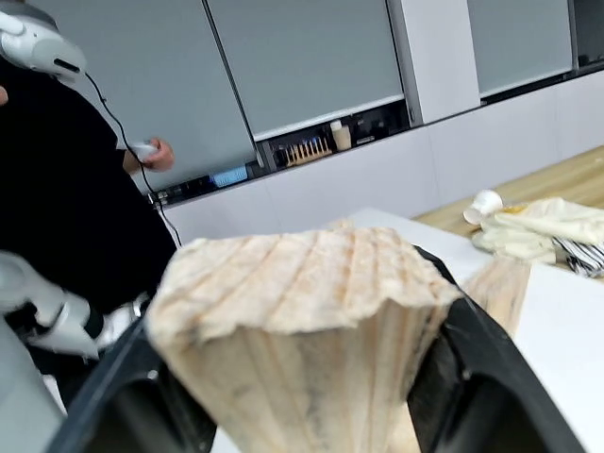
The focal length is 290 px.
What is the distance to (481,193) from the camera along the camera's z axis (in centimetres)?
82.7

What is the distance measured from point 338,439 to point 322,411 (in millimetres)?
13

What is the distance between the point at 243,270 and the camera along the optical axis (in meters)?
0.07

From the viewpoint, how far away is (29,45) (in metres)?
0.47

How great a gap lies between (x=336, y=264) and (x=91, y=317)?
0.45 metres

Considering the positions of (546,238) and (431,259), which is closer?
(431,259)

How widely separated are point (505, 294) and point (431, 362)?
11.0 centimetres

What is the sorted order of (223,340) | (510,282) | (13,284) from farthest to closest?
1. (13,284)
2. (510,282)
3. (223,340)

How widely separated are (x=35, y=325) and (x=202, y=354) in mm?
431

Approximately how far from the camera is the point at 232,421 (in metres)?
0.06

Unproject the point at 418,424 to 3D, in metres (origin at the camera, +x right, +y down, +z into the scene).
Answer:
(0.026, 0.045, 0.068)

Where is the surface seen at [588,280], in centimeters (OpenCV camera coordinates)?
(44.1, 7.3, 44.9)

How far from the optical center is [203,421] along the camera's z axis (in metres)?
0.06

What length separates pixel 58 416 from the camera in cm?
26.3

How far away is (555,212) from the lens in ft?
1.79

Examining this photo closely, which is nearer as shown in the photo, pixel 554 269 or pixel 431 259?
pixel 431 259

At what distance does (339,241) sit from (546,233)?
0.62 meters

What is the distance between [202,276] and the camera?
0.07 m

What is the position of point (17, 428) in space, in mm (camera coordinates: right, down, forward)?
(-230, 153, 219)

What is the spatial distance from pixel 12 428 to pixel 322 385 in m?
0.30

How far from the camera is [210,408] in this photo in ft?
0.20

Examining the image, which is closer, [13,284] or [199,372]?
[199,372]

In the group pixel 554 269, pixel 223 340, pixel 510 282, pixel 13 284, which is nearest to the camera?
pixel 223 340
